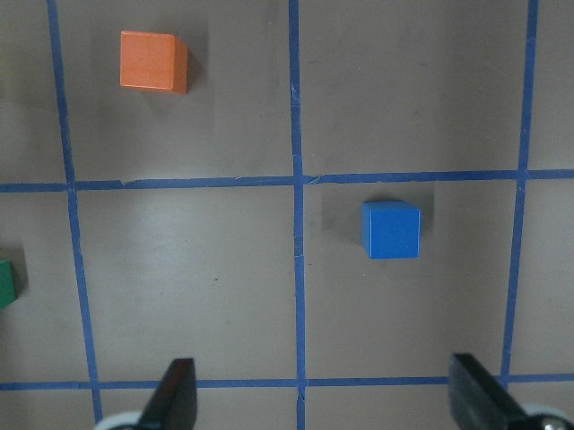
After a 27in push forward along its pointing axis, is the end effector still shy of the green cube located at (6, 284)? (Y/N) N.
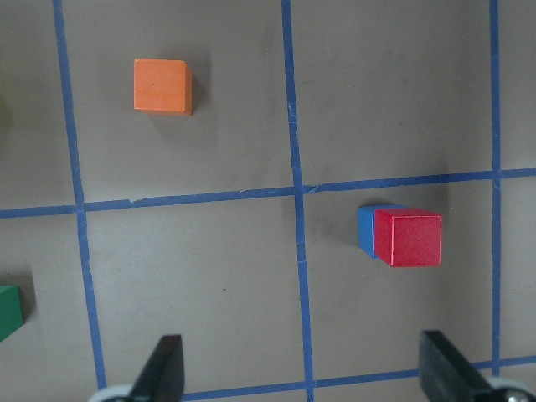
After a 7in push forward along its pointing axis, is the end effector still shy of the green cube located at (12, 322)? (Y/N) Y.
